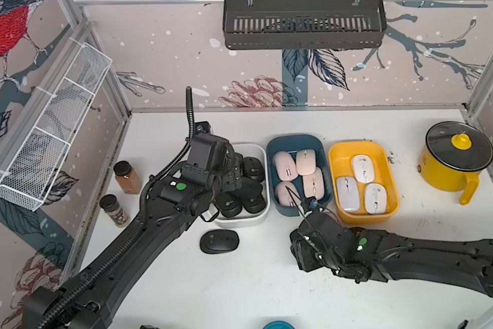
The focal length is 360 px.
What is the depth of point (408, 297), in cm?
84.5
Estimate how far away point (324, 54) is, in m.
1.133
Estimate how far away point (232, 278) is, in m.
0.880
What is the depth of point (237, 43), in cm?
93.2
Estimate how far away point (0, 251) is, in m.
0.736
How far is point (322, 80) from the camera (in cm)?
120.5
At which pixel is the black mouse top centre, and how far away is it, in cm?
(253, 202), 97.2 cm
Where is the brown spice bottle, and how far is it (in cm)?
(130, 180), 97.8 cm
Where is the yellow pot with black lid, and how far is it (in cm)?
(452, 156), 96.0 cm
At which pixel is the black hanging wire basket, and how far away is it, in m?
(286, 22), 1.069 m
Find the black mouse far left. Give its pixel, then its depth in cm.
(212, 241), 90.4 cm
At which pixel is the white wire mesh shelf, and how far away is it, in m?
(28, 181), 0.733 m
